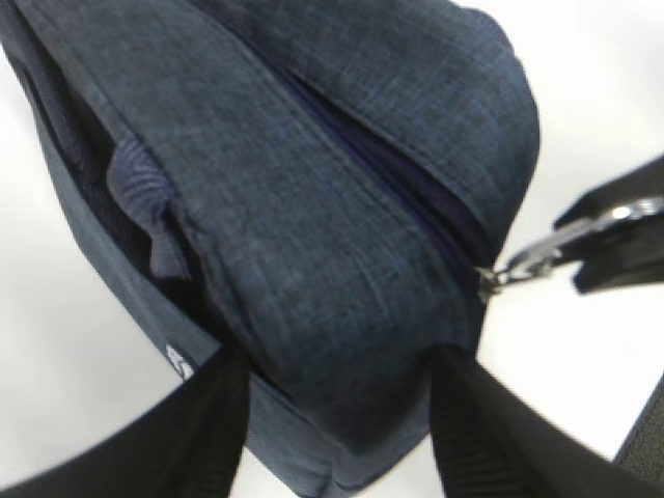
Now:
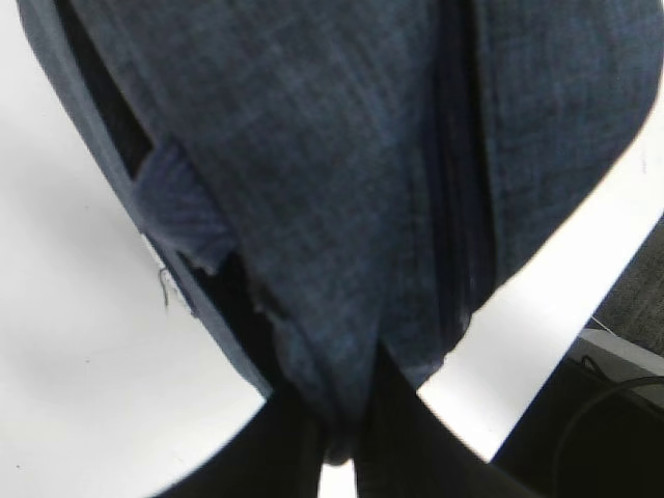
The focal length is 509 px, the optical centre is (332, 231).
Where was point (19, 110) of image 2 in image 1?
[90, 280]
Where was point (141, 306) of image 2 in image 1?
hidden
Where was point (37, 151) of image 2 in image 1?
[100, 315]
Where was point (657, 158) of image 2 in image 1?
[636, 344]
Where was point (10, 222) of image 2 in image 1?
[67, 376]
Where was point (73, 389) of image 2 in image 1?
out of view
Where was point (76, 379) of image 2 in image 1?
out of view
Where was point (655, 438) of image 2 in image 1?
out of view
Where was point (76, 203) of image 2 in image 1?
[125, 362]
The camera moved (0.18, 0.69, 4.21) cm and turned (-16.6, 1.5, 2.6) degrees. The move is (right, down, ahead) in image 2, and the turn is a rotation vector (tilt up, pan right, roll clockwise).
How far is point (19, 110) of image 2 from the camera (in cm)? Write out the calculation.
In image 1: (90, 280)
Lens distortion: small
Without the rotation = (90, 280) rotated by (16.6, -1.5, -2.6) degrees = (70, 143)
Parallax in x = 70 - 19 = 51 px
Pixels from centre = 70 - 332 = -262 px
Depth = (focal length * move right - pixels from centre * move ahead) / parallax = (509 * 0.18 - (-262) * 4.21) / 51 = (91.62 - (-1103.02)) / 51 = 1194.64 / 51 = 23.4 cm
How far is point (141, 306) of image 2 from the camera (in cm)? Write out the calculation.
In image 1: hidden, so can't triangulate
Estimated depth ~ 22.6 cm
